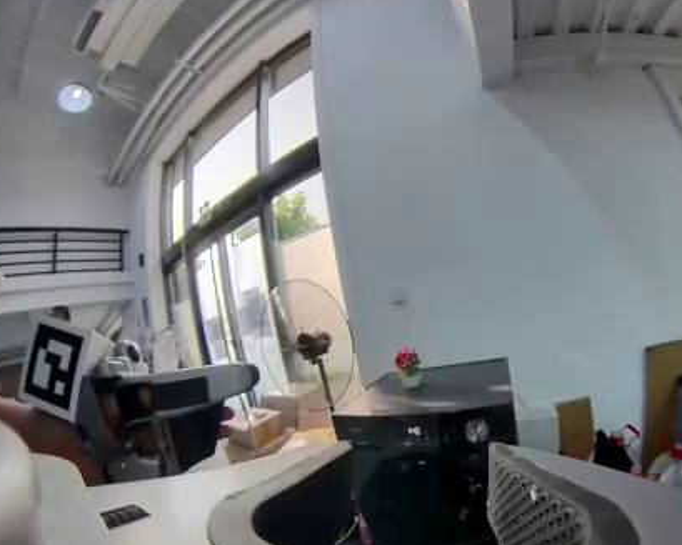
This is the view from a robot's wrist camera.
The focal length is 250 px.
Between the spot at x=250, y=440 and the washing machine at x=429, y=484, the distance is 4.2 feet.
In camera coordinates, the washing machine at x=429, y=484 has a depth of 1.8 feet.
Seen from the camera, the spot at x=227, y=354 lies at a depth of 9.6 feet.
